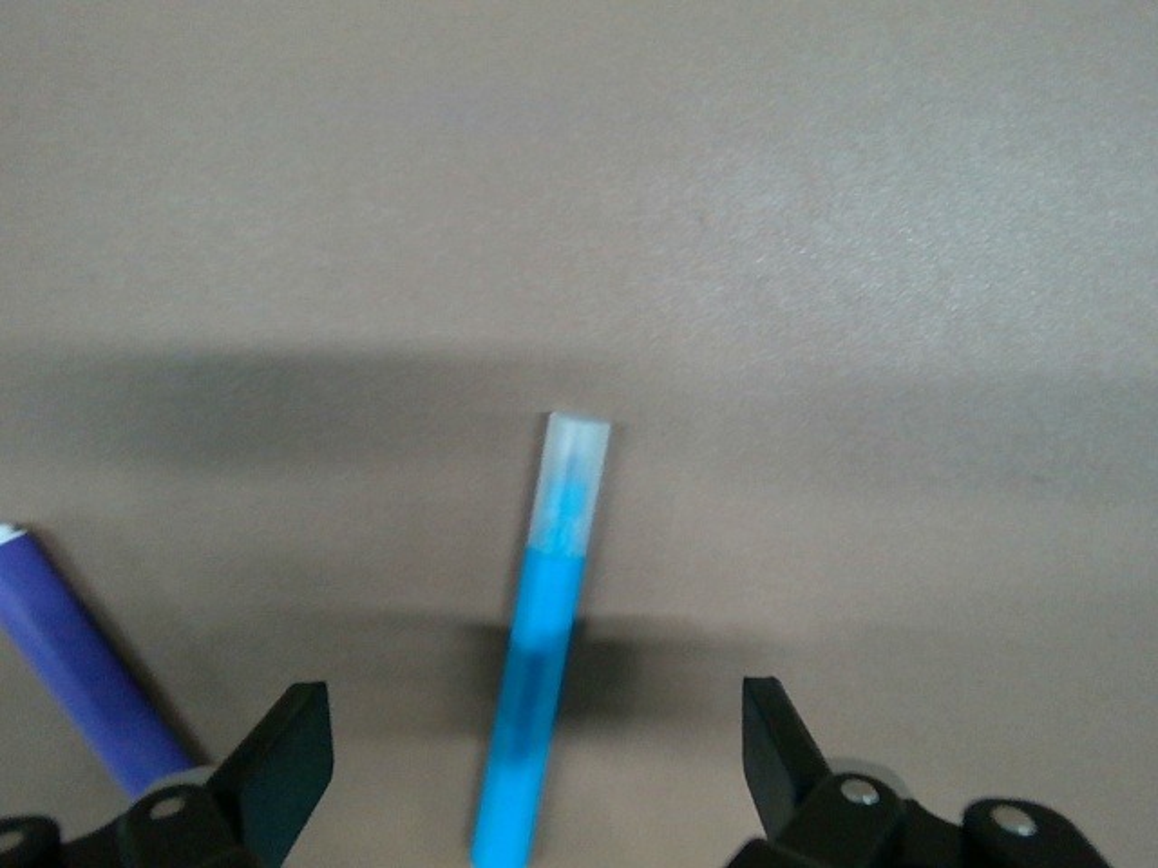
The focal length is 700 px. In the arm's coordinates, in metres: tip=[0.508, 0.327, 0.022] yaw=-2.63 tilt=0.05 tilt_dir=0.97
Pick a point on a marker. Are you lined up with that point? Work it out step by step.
Marker: pixel (543, 624)
Spot straight below the gripper: (543, 661)
Gap right in the image: about 0.000 m
Gap up in the image: about 0.010 m
Image right, in the arm's axes = (cos(yaw), sin(yaw)) = (cos(-2.63), sin(-2.63)) = (-0.872, -0.490)
Image up, in the arm's axes = (-sin(yaw), cos(yaw)) = (0.490, -0.872)
Move = gap right * image right + gap up * image up = 0.000 * (-0.872, -0.490) + 0.010 * (0.490, -0.872) = (0.005, -0.009) m
New position = tip + move = (0.508, 0.327) + (0.005, -0.009) = (0.513, 0.318) m
Length of the move = sqrt(0.005^2 + (-0.009)^2) = 0.010 m
Lined up (within 0.02 m)? 0.010 < 0.02, so yes
